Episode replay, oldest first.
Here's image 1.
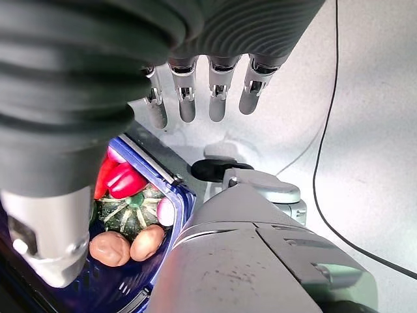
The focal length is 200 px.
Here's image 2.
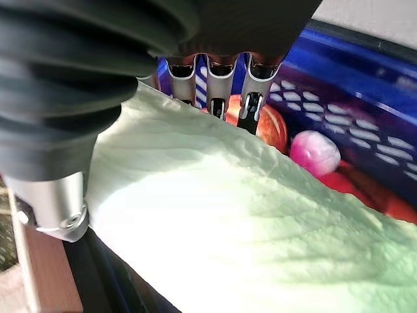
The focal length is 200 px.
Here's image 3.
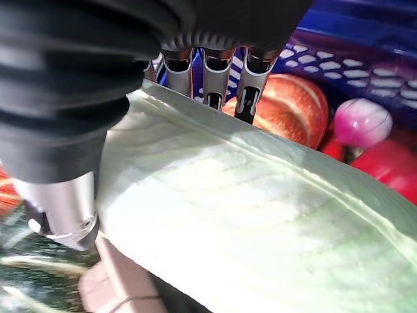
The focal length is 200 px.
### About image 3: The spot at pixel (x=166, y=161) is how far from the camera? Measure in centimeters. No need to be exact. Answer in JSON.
{"estimate_cm": 9}

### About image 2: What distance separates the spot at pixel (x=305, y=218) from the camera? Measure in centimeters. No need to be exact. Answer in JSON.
{"estimate_cm": 8}

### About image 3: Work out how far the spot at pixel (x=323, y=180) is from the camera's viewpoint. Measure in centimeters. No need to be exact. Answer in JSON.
{"estimate_cm": 9}

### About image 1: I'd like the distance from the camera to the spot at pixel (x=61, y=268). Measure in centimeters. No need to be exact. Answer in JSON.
{"estimate_cm": 8}

